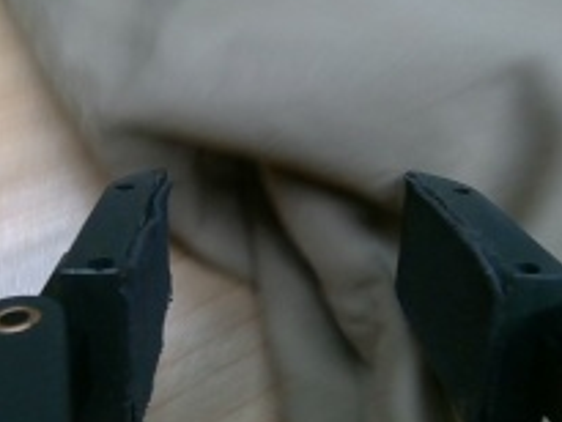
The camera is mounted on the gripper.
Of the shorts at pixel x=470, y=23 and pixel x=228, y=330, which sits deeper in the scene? the shorts at pixel x=470, y=23
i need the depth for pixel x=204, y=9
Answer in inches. about 6.3in
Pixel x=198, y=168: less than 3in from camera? no
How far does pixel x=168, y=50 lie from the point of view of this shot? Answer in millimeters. about 146mm
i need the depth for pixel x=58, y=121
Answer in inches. about 5.7in
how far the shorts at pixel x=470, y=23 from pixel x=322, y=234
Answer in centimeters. about 9.5cm
